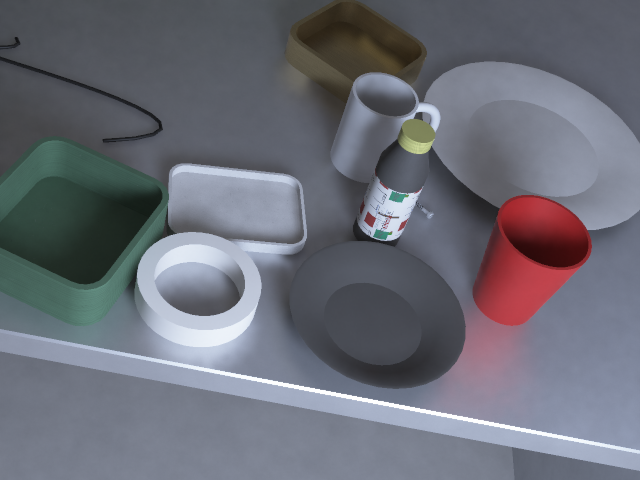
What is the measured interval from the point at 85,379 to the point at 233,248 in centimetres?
107.2

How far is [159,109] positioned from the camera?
961mm

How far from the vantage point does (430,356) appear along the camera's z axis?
2.696 ft

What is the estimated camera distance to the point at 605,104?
115.1 cm

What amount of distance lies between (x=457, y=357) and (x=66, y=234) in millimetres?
350

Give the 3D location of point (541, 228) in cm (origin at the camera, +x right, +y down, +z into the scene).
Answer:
(20.2, -1.0, 87.6)

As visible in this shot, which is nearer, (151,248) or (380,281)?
(151,248)

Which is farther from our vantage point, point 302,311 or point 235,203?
point 235,203

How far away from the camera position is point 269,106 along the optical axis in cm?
100.4

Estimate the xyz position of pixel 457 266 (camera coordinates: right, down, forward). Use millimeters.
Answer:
(131, 25, 915)

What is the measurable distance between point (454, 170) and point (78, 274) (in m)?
0.40

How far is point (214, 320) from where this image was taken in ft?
2.55

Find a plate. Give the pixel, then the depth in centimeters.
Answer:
(377, 314), 84.8 centimeters

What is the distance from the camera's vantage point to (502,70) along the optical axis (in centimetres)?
112.4

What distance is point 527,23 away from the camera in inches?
48.36

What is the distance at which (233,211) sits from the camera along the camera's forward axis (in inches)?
35.02

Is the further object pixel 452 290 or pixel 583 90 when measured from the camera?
pixel 583 90

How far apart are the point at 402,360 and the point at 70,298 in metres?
0.28
